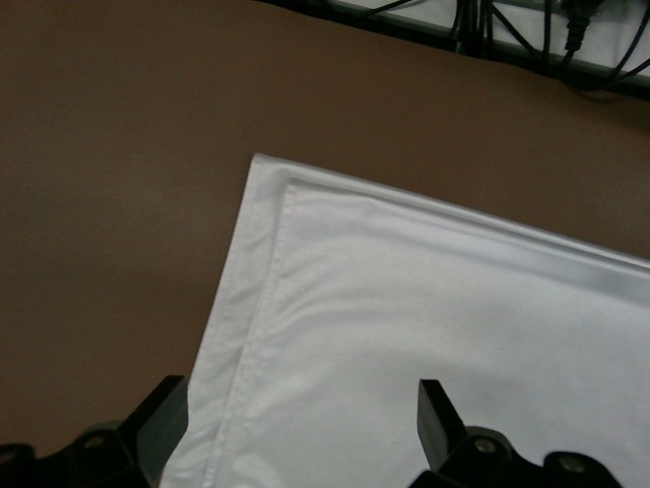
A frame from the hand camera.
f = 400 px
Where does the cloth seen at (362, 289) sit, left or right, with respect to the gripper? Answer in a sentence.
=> For the cloth seen at (362, 289), it's right.
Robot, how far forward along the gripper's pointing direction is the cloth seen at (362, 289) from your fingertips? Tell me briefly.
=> Approximately 228 millimetres.
